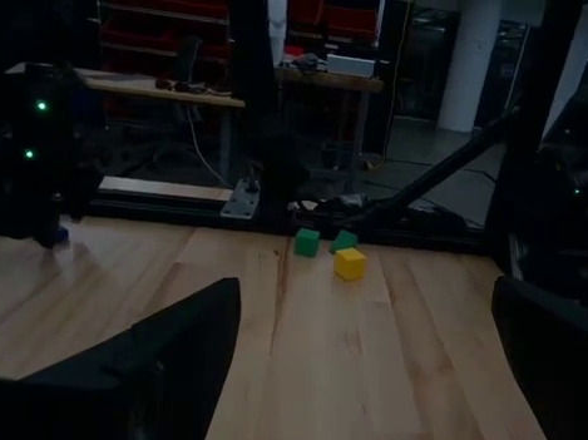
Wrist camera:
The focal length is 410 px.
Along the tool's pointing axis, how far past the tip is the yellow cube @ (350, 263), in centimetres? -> 39.5
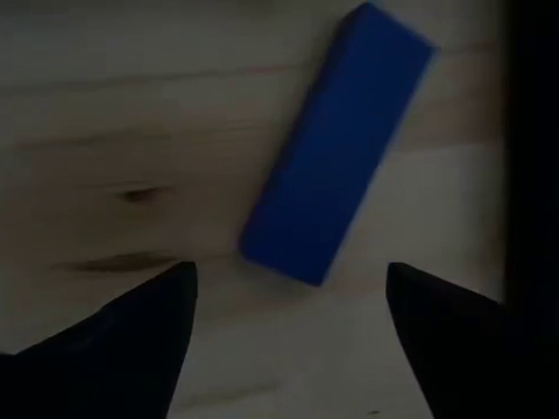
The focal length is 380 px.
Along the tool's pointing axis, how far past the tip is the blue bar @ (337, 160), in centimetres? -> 0.7
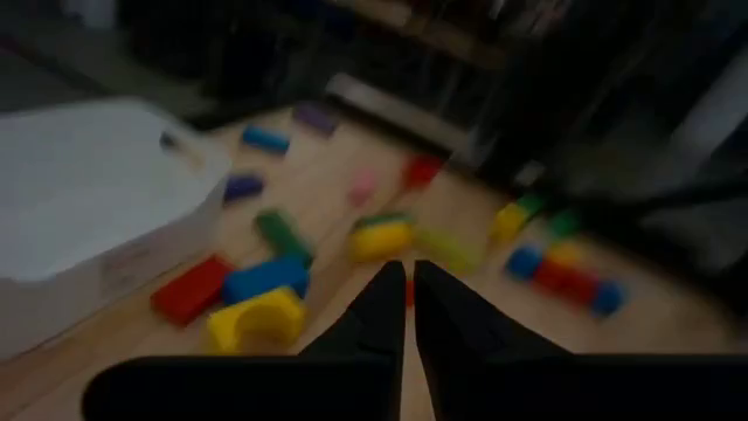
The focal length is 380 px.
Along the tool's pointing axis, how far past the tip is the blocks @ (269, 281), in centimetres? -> 16.9
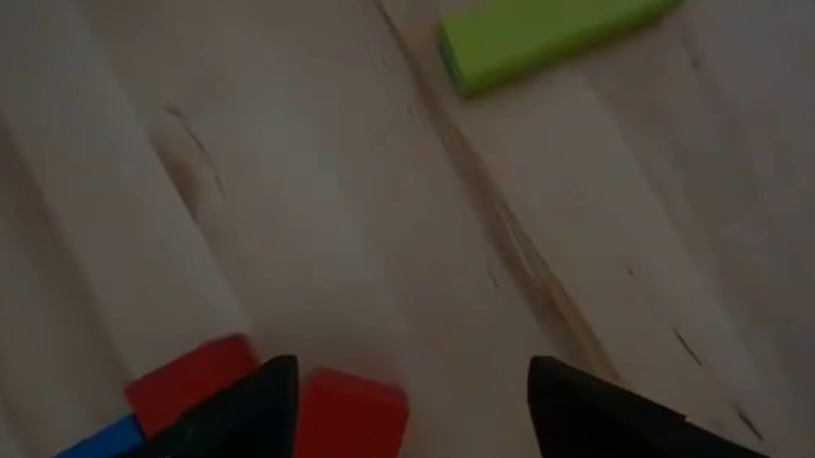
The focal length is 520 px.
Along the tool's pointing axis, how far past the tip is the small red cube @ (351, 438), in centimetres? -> 2.2
